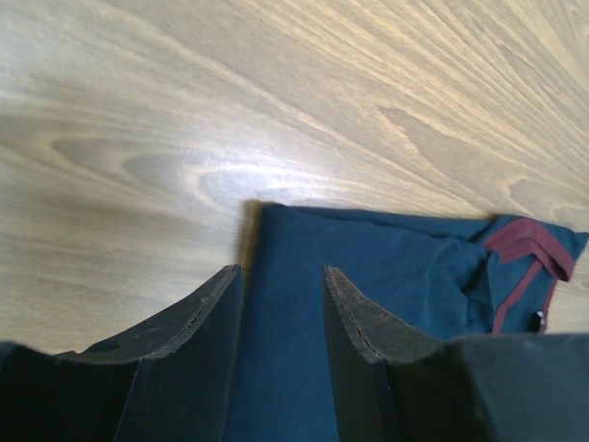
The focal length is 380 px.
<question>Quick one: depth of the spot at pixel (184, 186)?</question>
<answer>The spot at pixel (184, 186) sits about 18.8 cm away.</answer>
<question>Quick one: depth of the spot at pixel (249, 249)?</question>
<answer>The spot at pixel (249, 249) sits about 21.5 cm away.</answer>
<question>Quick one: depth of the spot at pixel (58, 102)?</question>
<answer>The spot at pixel (58, 102) sits about 15.3 cm away.</answer>
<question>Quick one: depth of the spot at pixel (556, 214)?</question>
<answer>The spot at pixel (556, 214) sits about 42.5 cm away.</answer>
